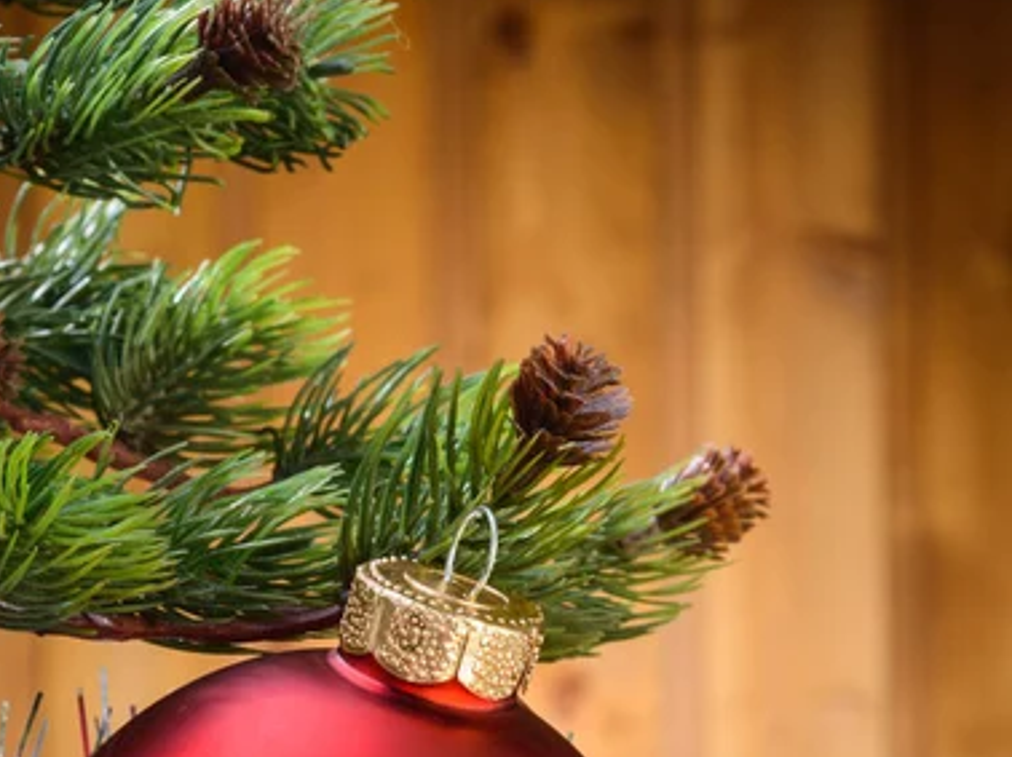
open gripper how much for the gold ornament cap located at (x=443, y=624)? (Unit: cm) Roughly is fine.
roughly 2cm
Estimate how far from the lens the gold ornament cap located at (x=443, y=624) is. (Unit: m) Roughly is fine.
roughly 0.34m
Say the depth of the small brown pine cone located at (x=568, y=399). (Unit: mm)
roughly 341mm
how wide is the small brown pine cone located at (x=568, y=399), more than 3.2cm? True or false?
false
